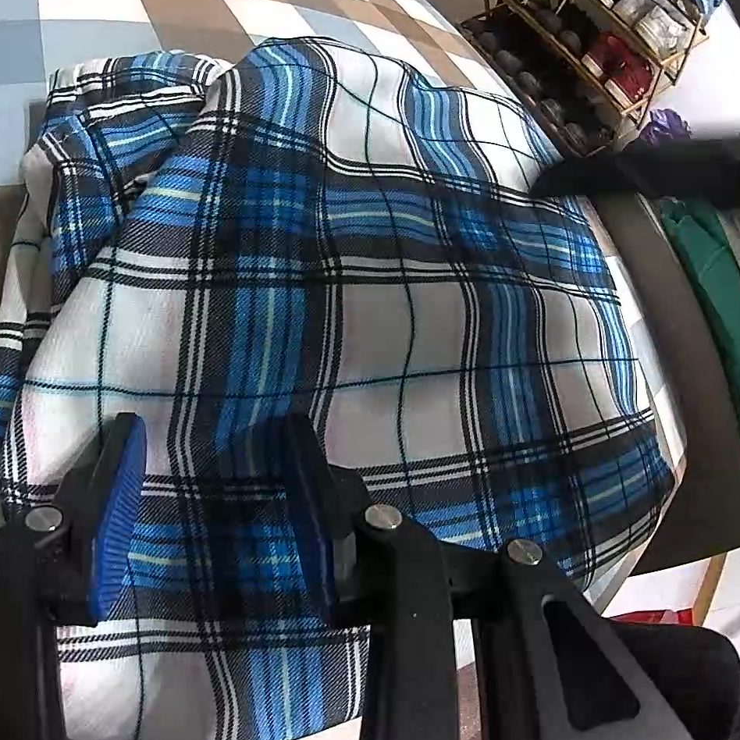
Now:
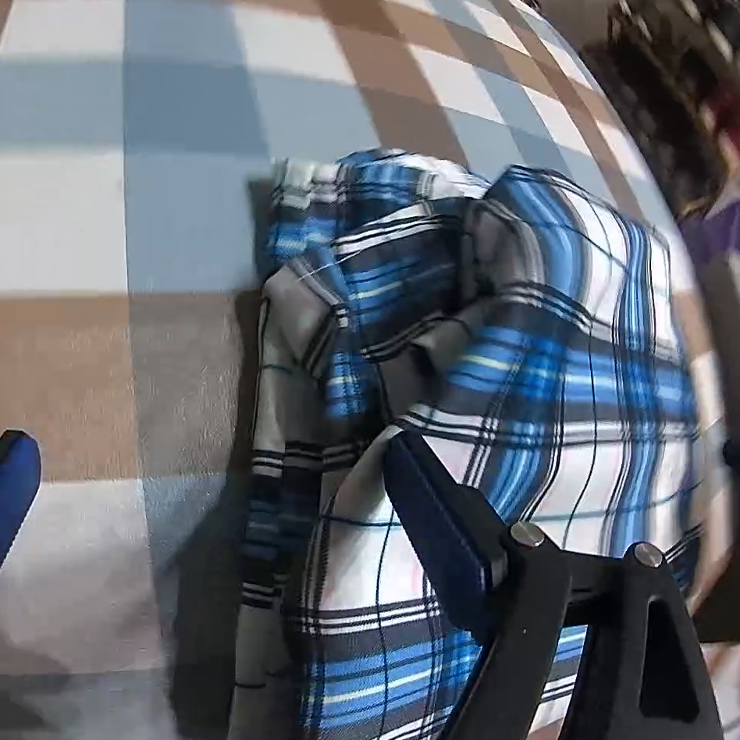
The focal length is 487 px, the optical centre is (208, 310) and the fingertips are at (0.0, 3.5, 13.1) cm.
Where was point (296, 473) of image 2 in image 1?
[33, 344]
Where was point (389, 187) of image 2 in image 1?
[156, 72]
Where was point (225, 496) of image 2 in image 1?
out of view
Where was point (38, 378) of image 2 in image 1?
out of view
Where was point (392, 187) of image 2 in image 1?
[160, 72]
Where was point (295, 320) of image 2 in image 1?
[39, 191]
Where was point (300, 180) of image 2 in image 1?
[68, 80]
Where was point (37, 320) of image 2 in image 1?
out of view
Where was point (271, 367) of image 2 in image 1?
[19, 243]
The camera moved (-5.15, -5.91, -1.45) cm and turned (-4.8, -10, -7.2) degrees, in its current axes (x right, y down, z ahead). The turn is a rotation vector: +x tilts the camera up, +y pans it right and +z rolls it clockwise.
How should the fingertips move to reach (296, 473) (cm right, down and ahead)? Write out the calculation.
Match in image 1: (33, 344)
Lens distortion: small
Without the rotation = (33, 344) rotated by (4.8, 10, 7.2) degrees = (124, 287)
Parallax in y = 287 − 473 = -186 px
Pixels from centre = 287 − 310 = -23 px
Depth = (focal length × move down − pixels from centre × move ahead) / parallax = (487 × (-5.91) − (-23) × (-1.45)) / (-186) = (-2878.17 − 33.35) / (-186) = -2911.52 / (-186) = 15.7 cm
Right of the camera ≈ 3.0 cm
Down from the camera ≈ 5.5 cm
Offset = (right, down, depth) − fingertips = (3.0, 5.5, 15.7) − (0.0, 3.5, 13.1) = (3.0, 2.0, 2.6) cm
Would closing now pinch that exact spot? no
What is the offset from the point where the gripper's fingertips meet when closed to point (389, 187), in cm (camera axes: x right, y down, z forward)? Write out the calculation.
Match in image 1: (156, 72)
Lens distortion: too large to triangulate
Estimated depth ≈ 18.5 cm
Right of the camera ≈ 7.4 cm
Down from the camera ≈ -5.0 cm
Offset = (right, down, depth) − fingertips = (7.4, -5.0, 18.5) − (0.0, 3.5, 13.1) = (7.4, -8.5, 5.4) cm
Would closing now pinch that exact spot? no
